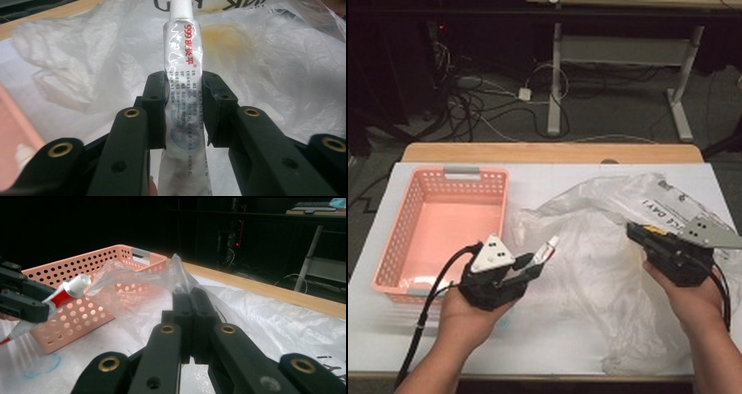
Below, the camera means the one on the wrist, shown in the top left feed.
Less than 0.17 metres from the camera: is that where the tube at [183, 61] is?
yes
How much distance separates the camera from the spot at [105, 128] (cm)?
It's roughly 21.3 centimetres from the lens.
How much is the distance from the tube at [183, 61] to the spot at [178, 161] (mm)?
Best guess: 50 millimetres.
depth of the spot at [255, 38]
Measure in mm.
332 millimetres from the camera.
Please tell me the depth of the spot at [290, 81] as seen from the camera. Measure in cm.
About 27.4 centimetres from the camera.
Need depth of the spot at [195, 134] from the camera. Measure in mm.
Close to 91 millimetres.
